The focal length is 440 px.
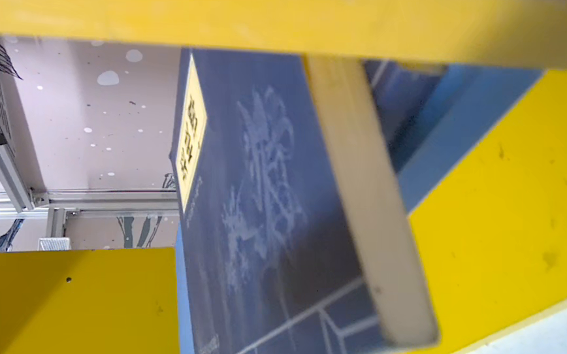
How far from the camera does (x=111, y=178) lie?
84.6 cm

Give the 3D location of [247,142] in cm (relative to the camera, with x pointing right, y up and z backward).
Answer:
(-1.0, 0.9, -11.5)

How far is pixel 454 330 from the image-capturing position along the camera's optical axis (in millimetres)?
278

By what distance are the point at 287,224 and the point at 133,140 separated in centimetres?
70.8

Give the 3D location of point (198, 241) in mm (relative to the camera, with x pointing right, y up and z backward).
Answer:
(-40, -28, -200)

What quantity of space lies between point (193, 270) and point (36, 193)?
0.750 meters

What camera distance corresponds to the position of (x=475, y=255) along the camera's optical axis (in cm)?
26.1

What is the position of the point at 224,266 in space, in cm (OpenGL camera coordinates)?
(-2.1, -2.9, -15.2)

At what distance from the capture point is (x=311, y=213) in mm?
82

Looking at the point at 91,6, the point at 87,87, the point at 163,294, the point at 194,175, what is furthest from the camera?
the point at 87,87

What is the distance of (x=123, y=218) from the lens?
894mm

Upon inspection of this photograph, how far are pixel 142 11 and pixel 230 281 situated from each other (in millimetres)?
105

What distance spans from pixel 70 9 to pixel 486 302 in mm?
257

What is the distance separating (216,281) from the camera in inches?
6.50

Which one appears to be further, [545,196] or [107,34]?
[545,196]

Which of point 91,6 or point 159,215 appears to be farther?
point 159,215

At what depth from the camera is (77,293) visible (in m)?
0.493

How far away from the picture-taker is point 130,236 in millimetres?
884

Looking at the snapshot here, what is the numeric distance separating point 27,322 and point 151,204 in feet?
1.519

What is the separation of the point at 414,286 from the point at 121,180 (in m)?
0.864

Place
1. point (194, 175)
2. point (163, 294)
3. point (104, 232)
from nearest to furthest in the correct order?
1. point (194, 175)
2. point (163, 294)
3. point (104, 232)

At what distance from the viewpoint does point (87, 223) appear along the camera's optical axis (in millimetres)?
864

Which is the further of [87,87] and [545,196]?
[87,87]
